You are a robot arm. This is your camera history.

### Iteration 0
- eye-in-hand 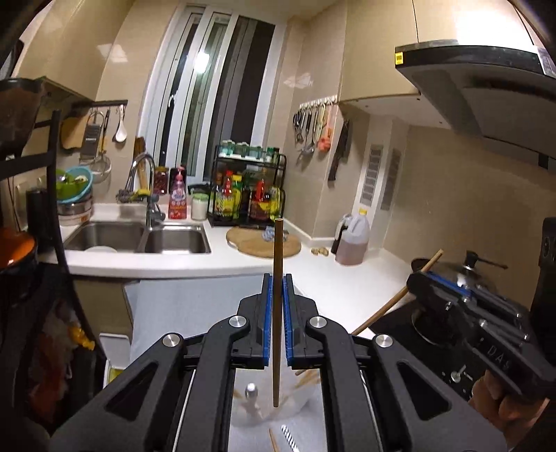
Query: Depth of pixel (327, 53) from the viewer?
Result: 82.8 centimetres

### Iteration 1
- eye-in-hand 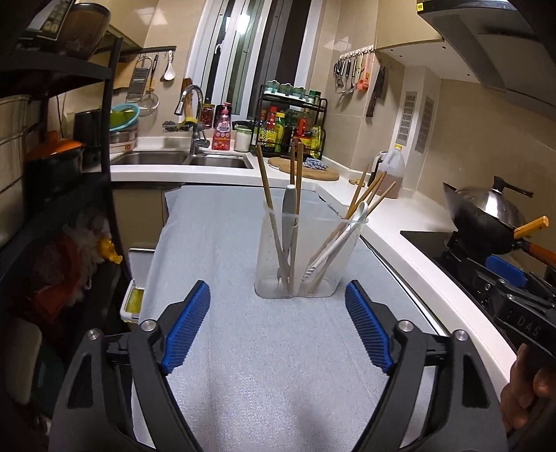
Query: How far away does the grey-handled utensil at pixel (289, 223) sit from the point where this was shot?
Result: 26.9 centimetres
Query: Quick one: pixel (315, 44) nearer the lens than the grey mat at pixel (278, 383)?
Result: Nope
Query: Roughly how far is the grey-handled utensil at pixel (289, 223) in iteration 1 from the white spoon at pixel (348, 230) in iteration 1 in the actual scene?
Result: 9.1 centimetres
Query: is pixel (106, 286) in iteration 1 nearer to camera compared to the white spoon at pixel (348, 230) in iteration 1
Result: Nope
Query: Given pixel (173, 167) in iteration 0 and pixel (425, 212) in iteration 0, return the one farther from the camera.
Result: Pixel (173, 167) in iteration 0
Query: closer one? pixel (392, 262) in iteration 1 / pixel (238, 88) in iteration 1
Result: Pixel (392, 262) in iteration 1
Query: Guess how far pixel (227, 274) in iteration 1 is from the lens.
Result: 36.2 centimetres
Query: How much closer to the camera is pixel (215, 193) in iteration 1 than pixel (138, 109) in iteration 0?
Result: 16.8 centimetres
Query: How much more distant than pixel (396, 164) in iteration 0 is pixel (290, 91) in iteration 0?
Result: 27.7 centimetres
